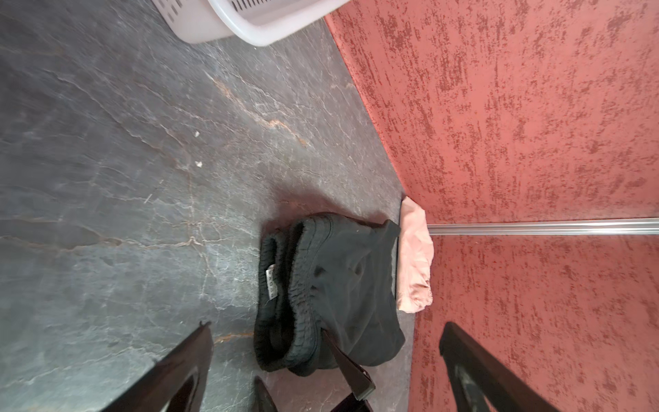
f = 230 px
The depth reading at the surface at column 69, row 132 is 167 mm.
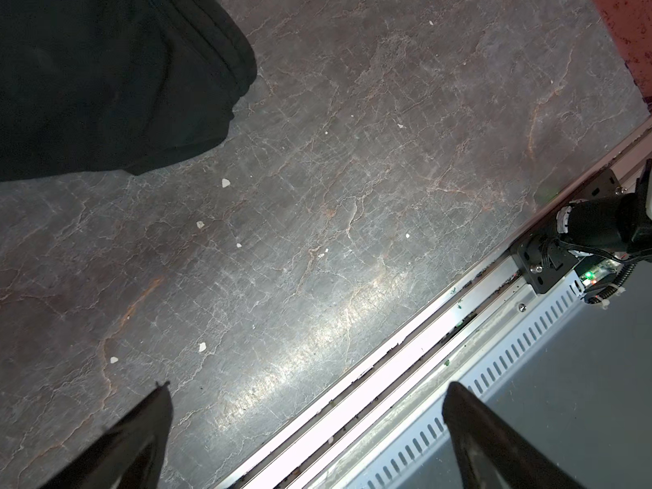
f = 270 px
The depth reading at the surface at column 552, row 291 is 382 mm.
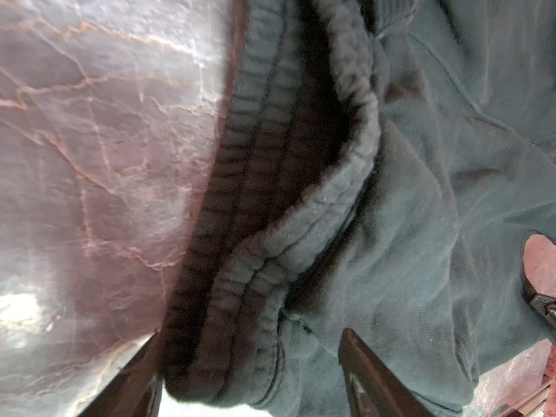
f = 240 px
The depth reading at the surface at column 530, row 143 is 218 mm.
